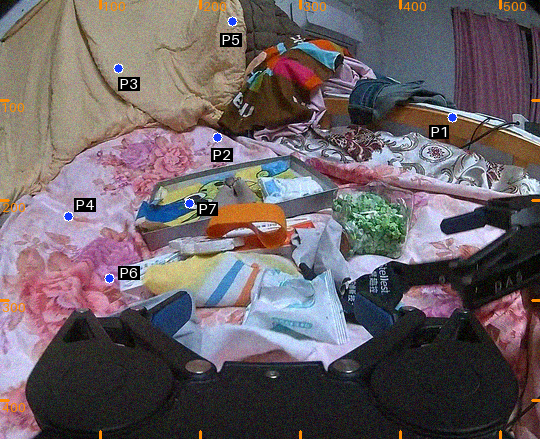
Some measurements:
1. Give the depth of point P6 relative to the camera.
Depth: 30 centimetres.
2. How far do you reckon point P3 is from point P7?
My estimate is 77 centimetres.
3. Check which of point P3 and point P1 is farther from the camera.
Point P3 is further away.
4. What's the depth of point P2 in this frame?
Approximately 79 centimetres.
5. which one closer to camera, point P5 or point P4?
I'd say point P4.
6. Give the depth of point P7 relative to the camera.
Point P7 sits about 52 centimetres away.
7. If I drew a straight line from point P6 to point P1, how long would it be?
Somewhere around 79 centimetres.
